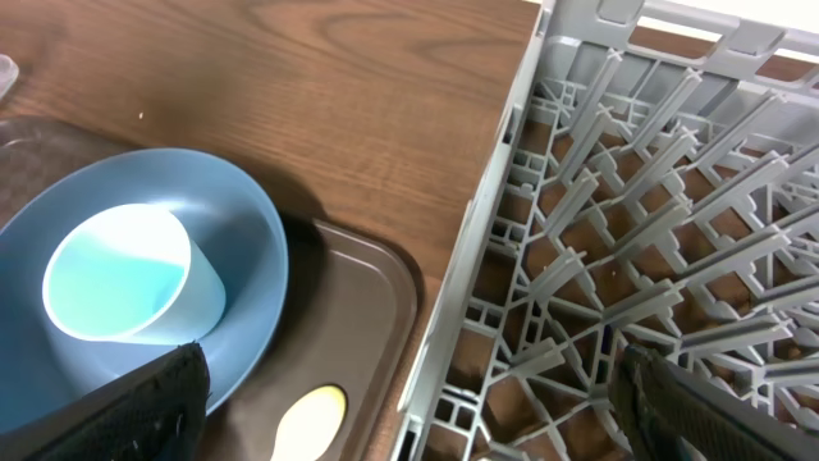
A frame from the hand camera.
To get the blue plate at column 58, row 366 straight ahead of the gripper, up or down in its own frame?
down
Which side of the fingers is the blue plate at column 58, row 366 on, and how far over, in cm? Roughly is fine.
23 left
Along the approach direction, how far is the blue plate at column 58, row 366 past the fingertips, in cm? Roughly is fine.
14
